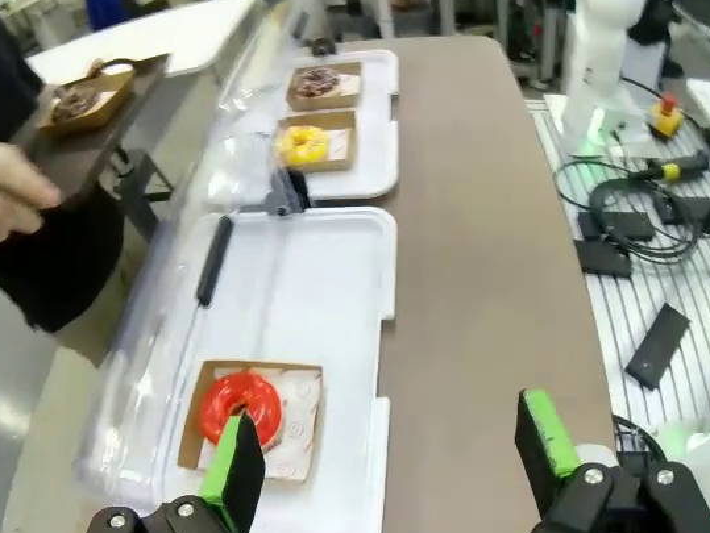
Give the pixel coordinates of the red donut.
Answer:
(240, 407)

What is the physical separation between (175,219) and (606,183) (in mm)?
797

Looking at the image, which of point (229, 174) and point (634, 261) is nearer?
point (229, 174)

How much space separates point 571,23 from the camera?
1998 millimetres

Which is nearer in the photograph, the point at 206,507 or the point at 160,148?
the point at 206,507

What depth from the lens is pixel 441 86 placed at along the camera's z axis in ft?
2.870

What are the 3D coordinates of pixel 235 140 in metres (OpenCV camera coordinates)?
(-0.137, -0.145, 0.523)

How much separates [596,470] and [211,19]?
167.6 cm

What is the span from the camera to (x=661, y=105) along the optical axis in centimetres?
90.1

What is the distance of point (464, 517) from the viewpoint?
1.359 feet

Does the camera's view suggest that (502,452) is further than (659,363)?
No

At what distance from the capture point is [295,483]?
0.447 meters

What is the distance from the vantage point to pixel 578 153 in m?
0.922

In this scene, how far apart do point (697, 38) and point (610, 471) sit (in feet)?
13.804

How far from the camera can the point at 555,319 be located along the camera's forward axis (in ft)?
1.766

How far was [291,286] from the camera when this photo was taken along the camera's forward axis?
0.607 metres

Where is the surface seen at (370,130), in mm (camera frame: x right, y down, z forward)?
(27, -230, 789)

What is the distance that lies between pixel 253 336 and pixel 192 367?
0.278 feet
